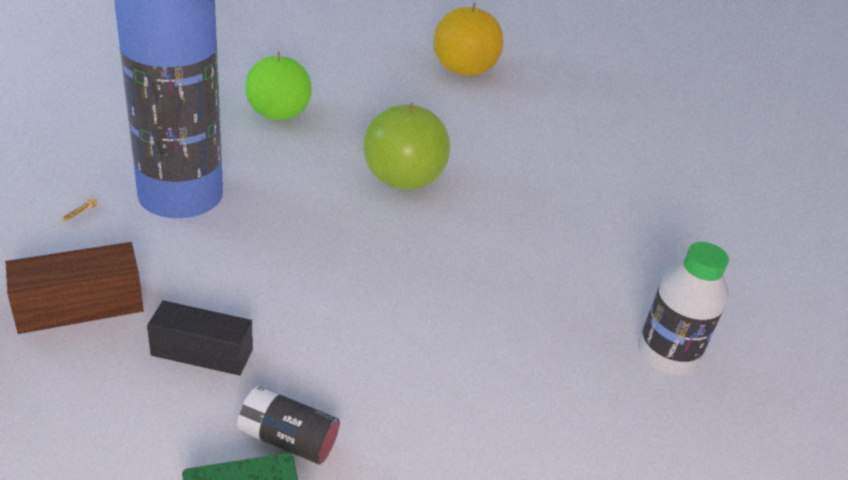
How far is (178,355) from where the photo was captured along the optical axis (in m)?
0.64

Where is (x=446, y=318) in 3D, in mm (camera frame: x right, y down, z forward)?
(18, 64, 716)

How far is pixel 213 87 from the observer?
2.374 feet

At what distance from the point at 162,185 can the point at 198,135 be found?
5.8cm

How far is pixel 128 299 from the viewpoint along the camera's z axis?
2.202 feet

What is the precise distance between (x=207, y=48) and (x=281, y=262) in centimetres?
18.5

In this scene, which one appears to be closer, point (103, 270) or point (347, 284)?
point (103, 270)

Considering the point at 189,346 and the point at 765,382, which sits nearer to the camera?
the point at 189,346

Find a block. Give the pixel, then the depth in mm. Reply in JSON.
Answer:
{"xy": [73, 287], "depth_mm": 645}

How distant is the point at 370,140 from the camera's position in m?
0.81

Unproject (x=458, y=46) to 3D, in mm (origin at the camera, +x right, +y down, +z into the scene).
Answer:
(39, -217, 986)

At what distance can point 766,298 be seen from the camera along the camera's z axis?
2.563ft

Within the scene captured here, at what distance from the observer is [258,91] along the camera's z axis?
87.7cm

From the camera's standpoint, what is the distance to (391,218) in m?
0.81

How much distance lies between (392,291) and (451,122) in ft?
0.93

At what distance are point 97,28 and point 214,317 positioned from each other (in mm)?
541

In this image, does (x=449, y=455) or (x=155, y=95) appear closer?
(x=449, y=455)

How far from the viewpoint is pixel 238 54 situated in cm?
101.5
